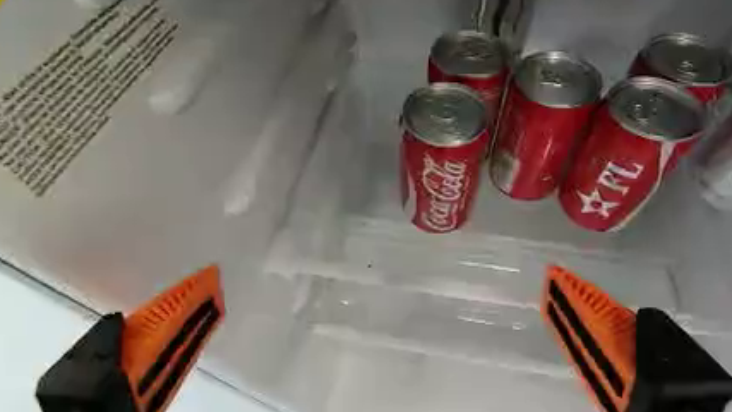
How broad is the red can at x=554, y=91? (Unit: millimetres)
53
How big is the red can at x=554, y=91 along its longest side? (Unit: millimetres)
108
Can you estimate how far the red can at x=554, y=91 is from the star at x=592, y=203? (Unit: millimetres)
86
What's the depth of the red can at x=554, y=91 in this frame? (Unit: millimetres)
258
